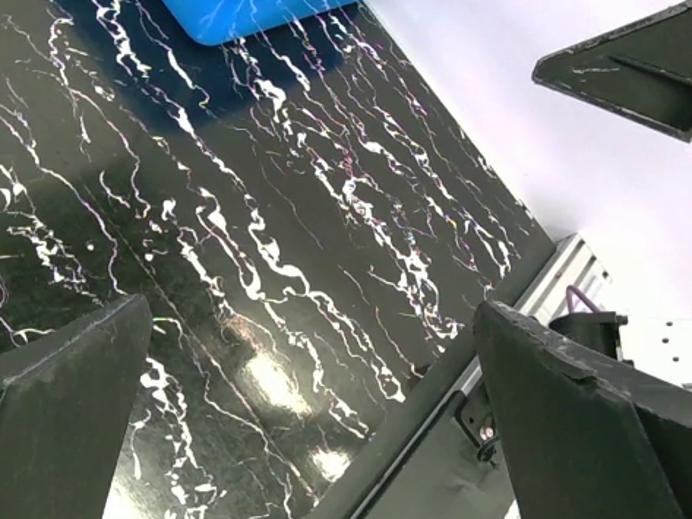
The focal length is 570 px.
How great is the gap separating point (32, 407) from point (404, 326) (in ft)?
1.789

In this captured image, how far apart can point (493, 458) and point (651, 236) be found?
42.2 centimetres

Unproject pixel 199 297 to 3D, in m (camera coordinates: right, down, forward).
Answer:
(-0.130, 0.034, 0.501)

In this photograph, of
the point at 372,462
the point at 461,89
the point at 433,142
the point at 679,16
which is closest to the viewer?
the point at 679,16

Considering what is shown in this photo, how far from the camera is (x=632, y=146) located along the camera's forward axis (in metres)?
0.771

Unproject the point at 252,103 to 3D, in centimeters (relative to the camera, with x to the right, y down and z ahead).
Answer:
(-10.4, -17.3, 62.1)

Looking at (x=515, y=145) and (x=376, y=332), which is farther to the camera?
(x=515, y=145)

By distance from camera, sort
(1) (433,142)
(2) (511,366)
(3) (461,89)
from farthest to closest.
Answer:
(3) (461,89) > (1) (433,142) > (2) (511,366)

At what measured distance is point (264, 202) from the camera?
579mm

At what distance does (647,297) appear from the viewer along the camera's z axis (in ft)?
2.861

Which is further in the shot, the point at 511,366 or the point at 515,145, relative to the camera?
the point at 515,145

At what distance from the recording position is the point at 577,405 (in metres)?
0.096

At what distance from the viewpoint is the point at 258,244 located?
55.5cm

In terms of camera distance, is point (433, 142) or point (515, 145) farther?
point (515, 145)

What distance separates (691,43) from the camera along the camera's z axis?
0.263 metres

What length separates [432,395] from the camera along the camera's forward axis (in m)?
0.607

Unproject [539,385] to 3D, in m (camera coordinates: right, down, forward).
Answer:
(0.037, 0.024, 0.112)

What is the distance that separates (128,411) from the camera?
0.131 metres

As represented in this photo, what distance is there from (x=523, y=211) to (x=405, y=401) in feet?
1.226

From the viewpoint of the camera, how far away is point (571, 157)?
825 mm

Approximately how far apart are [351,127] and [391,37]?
0.684 feet

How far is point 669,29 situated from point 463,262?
461mm

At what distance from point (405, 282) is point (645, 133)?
391 millimetres
